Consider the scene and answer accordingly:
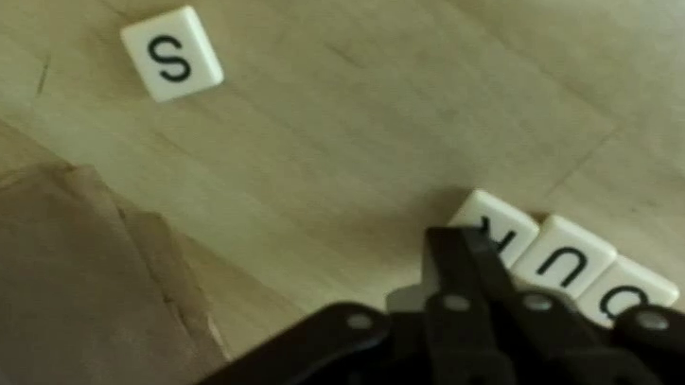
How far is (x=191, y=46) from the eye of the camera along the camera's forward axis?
15.8cm

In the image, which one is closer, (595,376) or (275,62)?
(595,376)

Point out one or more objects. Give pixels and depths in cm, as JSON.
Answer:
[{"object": "rounded letter", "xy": [630, 289], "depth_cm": 17.0}]

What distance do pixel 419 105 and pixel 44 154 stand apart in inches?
4.01

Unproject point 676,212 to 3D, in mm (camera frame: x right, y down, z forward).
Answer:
(77, 5, 162)

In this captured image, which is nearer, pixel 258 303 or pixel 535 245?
pixel 535 245

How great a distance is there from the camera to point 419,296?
0.17 m

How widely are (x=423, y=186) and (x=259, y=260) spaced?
5.2cm

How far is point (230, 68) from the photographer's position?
0.535ft

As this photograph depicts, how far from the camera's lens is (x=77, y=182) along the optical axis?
0.614 feet

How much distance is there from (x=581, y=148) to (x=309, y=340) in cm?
8.2

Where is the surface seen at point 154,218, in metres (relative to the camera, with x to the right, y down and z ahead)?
(-0.052, 0.007, 0.190)

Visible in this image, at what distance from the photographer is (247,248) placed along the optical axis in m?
0.19

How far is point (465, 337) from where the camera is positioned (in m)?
0.12

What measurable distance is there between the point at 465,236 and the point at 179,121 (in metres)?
0.08

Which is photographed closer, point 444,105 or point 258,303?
point 444,105

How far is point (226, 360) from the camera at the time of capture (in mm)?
212

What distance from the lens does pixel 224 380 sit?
103 mm
